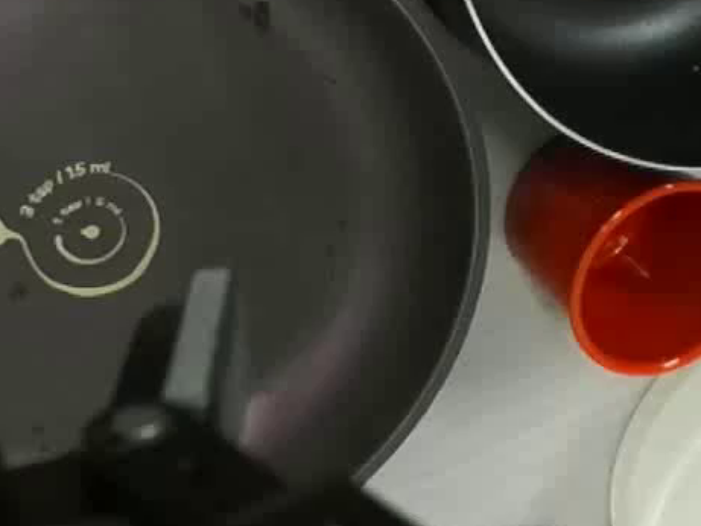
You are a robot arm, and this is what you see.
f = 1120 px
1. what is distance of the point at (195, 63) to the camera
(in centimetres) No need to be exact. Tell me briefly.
Looks like 45 cm.
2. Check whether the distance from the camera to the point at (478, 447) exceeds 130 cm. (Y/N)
N
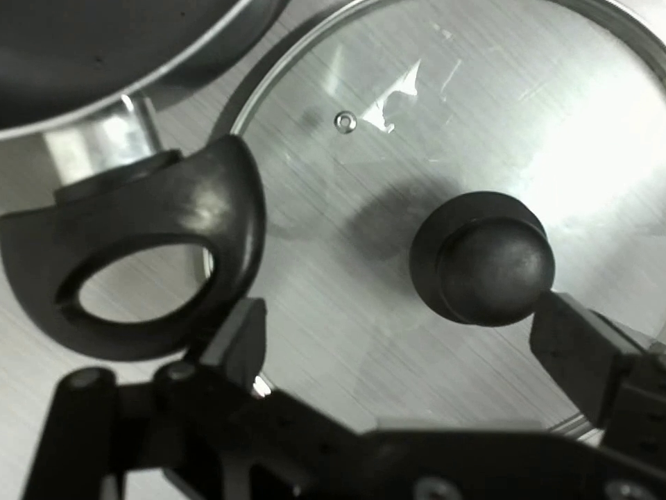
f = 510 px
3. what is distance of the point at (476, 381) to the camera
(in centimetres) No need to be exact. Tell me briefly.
Looks like 28 cm.
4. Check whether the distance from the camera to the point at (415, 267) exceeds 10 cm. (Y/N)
Y
